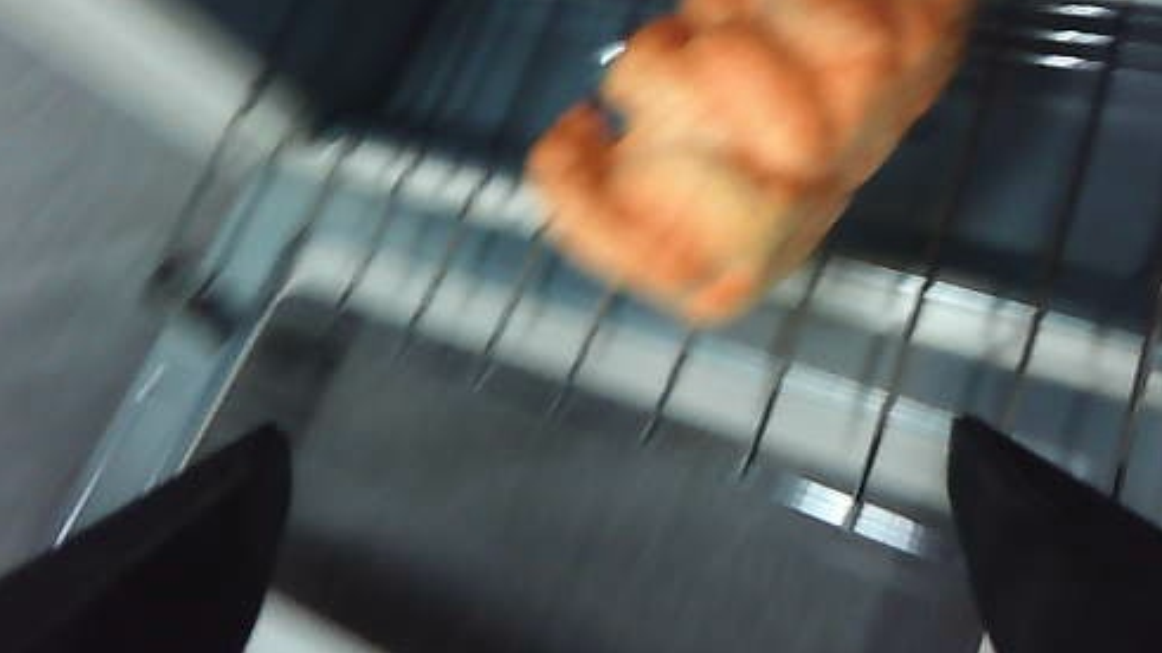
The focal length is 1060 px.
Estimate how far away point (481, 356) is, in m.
0.341
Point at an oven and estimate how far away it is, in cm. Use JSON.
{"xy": [602, 533], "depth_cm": 30.3}
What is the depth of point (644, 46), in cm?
22.0
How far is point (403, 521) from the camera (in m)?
0.327
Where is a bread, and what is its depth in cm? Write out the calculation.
Pixel: (770, 95)
Edge pixels: (655, 22), (848, 196)
Size in pixels = √((848 − 655)² + (196 − 22)²) = 260 px
True size ≈ 5.4 cm
Depth = focal length × true size / size in pixels = 1060 × 5.4 / 260 = 22.0 cm
